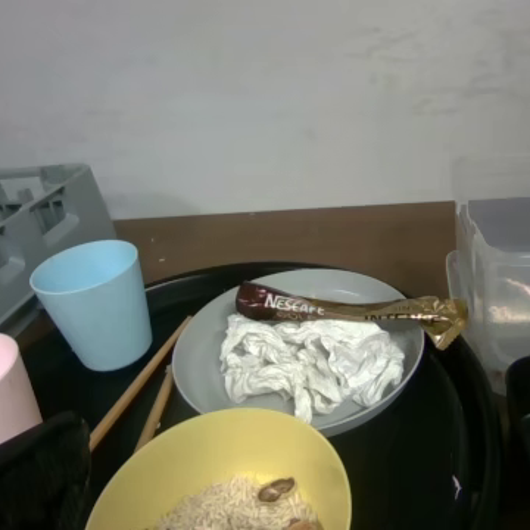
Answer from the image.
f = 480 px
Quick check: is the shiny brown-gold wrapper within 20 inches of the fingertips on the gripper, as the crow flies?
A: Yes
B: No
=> A: Yes
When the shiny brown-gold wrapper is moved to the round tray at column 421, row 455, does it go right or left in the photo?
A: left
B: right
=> B: right
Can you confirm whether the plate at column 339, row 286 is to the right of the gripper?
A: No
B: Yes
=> B: Yes
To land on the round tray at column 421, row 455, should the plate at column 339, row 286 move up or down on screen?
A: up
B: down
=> B: down
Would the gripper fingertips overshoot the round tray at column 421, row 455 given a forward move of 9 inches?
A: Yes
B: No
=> A: Yes
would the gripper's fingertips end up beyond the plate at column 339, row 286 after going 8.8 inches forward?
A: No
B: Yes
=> A: No
